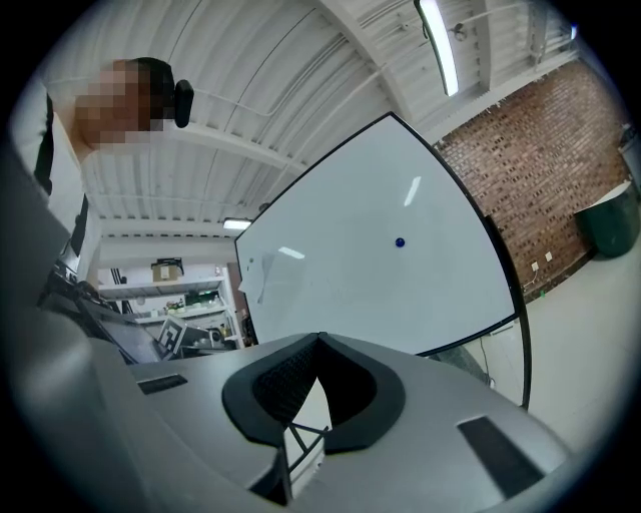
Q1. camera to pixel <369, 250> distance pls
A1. 55.8 centimetres

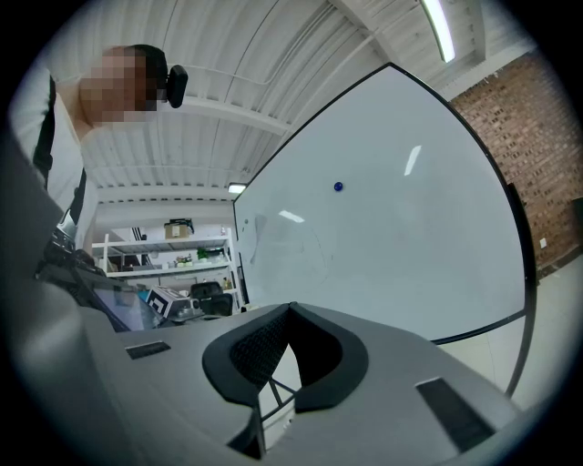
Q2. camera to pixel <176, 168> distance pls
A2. 186.9 centimetres

